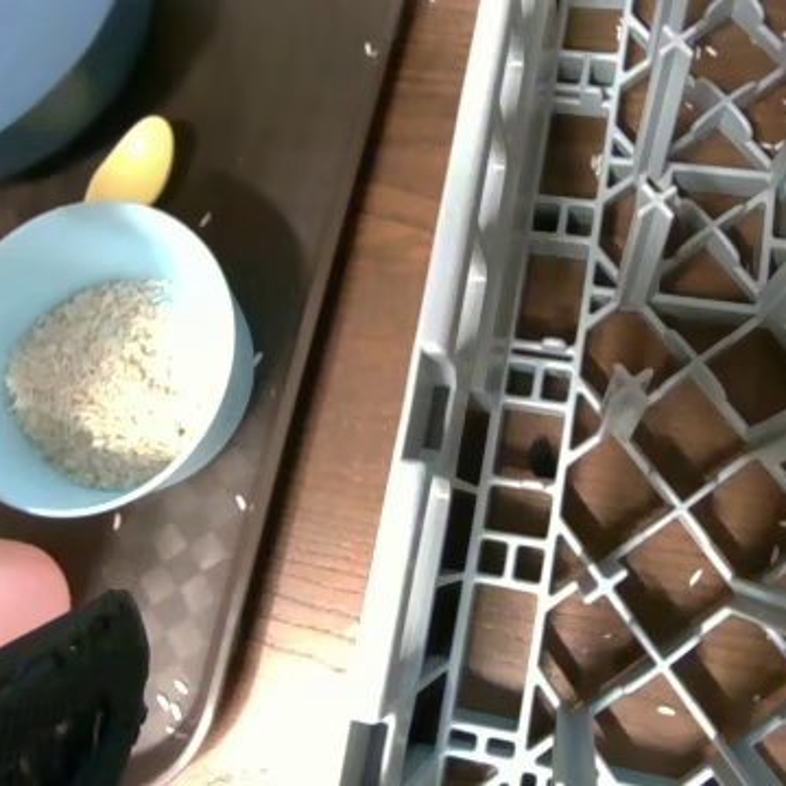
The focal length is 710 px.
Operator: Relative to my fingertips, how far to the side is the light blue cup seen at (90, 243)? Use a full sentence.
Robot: The side-to-side move that centers the gripper on the light blue cup seen at (90, 243) is 15.7 cm to the left.
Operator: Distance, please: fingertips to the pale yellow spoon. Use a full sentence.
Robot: The pale yellow spoon is located 29.8 cm from the end effector's fingertips.
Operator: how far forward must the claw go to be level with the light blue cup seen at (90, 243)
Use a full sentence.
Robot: The approach-axis offset between the TCP and the light blue cup seen at (90, 243) is 20.8 cm.
